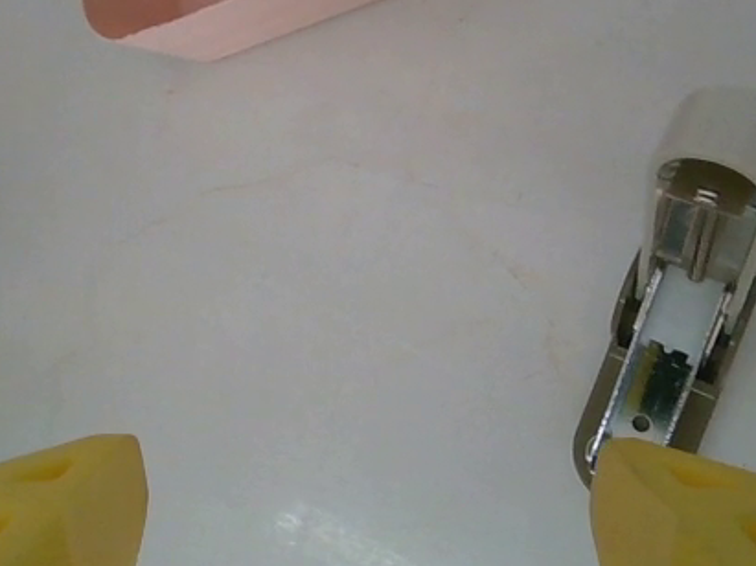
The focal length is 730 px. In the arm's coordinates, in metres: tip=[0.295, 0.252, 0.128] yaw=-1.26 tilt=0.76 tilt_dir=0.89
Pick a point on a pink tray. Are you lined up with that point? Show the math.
Pink tray: at (221, 19)
Where the gripper would land, going straight down: (562, 395)
Error right in the image ≈ -0.091 m
Error up in the image ≈ 0.110 m
Image right, in the arm's axes = (cos(yaw), sin(yaw)) = (cos(-1.26), sin(-1.26)) = (0.306, -0.952)
Image up, in the arm's axes = (-sin(yaw), cos(yaw)) = (0.952, 0.306)
Move = error right × image right + error up × image up = -0.091 × (0.306, -0.952) + 0.110 × (0.952, 0.306) = (0.077, 0.120) m
Goal = tip + move = (0.295, 0.252) + (0.077, 0.120) = (0.372, 0.372) m
Distance to move = √(0.077² + 0.120²) = 0.143 m
Lined up (within 0.02 m)? 0.143 ≥ 0.02, so no
